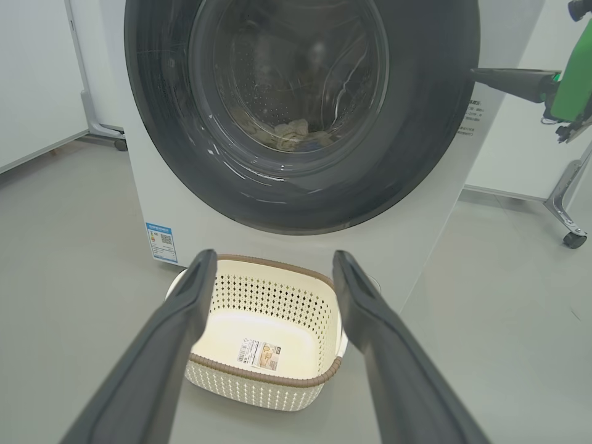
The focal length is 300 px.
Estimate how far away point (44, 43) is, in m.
1.066
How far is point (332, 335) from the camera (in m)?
0.507
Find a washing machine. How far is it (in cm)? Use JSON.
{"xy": [176, 203], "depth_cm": 61.5}
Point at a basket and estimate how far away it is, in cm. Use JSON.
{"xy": [262, 296], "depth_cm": 62.5}
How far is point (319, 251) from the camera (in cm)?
58.1
